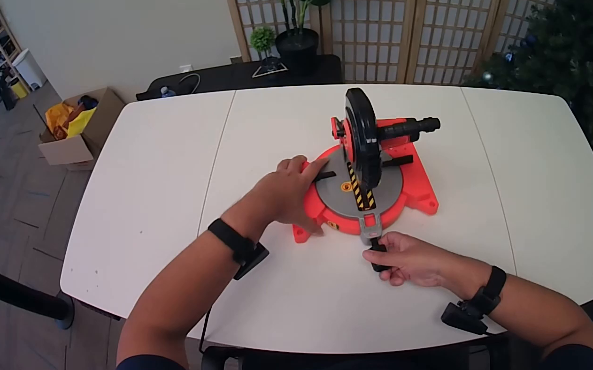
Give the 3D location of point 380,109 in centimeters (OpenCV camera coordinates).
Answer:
(20.2, -18.4, 66.3)

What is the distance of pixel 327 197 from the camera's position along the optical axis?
48.7 cm

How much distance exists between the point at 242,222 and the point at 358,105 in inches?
8.28

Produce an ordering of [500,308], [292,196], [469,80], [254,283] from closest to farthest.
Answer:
[500,308] < [292,196] < [254,283] < [469,80]

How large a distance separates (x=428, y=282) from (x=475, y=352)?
1.280ft

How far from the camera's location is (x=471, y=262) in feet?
1.050

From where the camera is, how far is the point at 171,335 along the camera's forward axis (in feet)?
0.923

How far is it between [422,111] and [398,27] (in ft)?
2.252

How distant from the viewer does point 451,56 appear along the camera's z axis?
1.130 meters

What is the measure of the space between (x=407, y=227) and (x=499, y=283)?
0.215 m

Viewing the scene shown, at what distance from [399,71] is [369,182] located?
1.119 m

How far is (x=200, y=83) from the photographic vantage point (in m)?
1.225

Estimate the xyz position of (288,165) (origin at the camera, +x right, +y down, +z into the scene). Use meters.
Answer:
(-0.014, -0.033, 0.490)

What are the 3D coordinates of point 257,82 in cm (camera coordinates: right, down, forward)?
(-17.5, -43.6, 117.9)

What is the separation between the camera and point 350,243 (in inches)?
19.39

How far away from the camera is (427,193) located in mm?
463

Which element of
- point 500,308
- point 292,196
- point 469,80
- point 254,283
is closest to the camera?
point 500,308

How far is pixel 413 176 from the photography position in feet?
1.572

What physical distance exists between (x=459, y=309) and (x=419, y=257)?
101 mm

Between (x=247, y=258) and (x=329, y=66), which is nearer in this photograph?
(x=247, y=258)

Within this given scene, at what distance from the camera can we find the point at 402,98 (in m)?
0.659

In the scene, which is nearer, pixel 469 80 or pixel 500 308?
pixel 500 308

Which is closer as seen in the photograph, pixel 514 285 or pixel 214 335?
pixel 514 285
